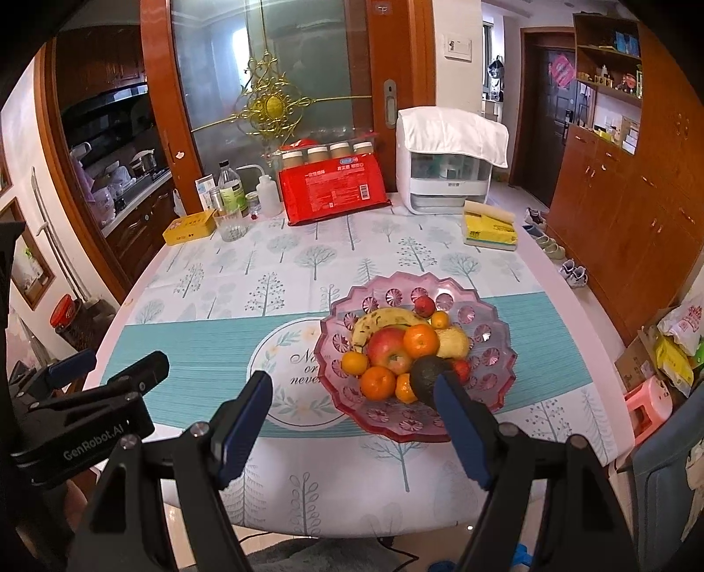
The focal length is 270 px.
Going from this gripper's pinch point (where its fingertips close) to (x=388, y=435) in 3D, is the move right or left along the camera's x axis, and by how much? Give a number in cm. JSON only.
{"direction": "right", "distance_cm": 3.7}

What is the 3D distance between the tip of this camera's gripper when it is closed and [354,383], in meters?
0.227

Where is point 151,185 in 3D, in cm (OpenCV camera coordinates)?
(-144.5, -84.3, 138.8)

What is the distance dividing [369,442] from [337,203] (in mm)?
589

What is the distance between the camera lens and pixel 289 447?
0.320 meters

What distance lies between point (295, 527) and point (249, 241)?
0.659m

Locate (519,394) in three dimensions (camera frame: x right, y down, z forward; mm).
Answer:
(257, 142, 339)

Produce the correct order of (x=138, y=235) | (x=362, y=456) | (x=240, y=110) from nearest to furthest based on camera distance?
(x=362, y=456), (x=240, y=110), (x=138, y=235)

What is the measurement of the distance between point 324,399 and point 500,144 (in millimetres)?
720

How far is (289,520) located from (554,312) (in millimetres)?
584

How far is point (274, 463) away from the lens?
303 millimetres

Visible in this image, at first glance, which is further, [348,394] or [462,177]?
[462,177]

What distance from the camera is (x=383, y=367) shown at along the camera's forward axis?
0.344m

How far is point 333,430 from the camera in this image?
33.6cm

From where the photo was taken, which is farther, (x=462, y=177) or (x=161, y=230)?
(x=161, y=230)

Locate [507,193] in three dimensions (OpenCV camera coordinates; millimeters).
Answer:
(1786, -1263, 2553)

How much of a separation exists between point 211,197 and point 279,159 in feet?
0.981

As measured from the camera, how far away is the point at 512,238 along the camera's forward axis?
556 millimetres

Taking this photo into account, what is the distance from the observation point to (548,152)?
204.3 centimetres

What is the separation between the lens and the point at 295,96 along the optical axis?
623 millimetres

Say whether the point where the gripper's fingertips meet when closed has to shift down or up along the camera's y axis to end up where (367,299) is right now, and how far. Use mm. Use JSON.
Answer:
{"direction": "up", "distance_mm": 41}

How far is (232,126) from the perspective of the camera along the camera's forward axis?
2.195 feet

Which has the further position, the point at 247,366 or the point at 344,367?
the point at 247,366

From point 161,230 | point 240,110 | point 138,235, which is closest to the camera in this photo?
point 240,110

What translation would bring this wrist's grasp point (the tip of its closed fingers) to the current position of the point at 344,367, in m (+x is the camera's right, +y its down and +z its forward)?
(-0.012, 0.048, 0.218)

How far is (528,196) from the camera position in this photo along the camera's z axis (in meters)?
2.510

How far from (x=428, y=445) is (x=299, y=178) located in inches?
25.71
